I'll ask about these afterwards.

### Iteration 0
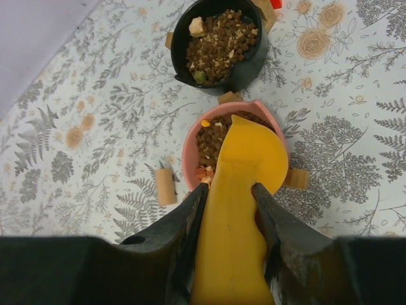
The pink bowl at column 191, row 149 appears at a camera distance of 0.347 meters.

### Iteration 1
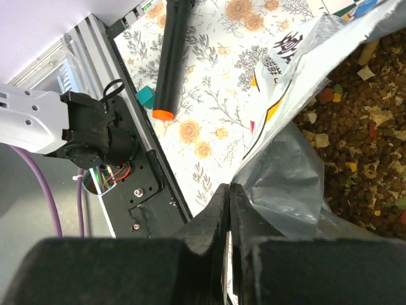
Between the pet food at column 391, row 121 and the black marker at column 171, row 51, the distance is 0.343 meters.

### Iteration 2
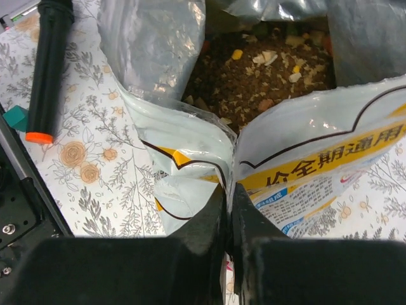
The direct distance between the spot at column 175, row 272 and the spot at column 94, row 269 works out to 0.009 meters.
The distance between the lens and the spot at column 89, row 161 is 0.420 meters.
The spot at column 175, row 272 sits 0.033 meters from the camera.
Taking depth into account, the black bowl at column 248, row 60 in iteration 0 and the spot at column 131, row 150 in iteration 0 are 0.242 meters apart.

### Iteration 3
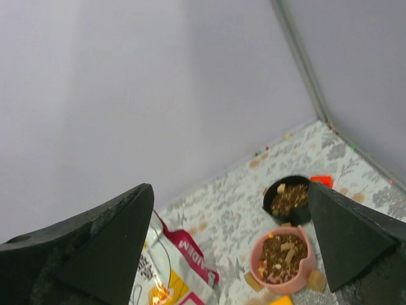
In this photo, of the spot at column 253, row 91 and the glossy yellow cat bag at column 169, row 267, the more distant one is the spot at column 253, row 91.
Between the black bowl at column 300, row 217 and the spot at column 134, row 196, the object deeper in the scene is the black bowl at column 300, row 217.
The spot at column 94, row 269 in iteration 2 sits 0.033 meters from the camera.
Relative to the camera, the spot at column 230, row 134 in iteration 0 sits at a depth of 0.177 meters.
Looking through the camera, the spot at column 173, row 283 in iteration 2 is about 0.032 meters away.
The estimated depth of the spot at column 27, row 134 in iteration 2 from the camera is 0.409 meters.
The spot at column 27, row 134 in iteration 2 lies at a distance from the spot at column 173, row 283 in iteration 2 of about 0.449 meters.
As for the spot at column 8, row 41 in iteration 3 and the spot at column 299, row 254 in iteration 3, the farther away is the spot at column 8, row 41 in iteration 3.
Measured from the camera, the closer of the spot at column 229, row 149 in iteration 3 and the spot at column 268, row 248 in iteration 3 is the spot at column 268, row 248 in iteration 3.
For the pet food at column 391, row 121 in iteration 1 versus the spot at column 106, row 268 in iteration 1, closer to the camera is the spot at column 106, row 268 in iteration 1.
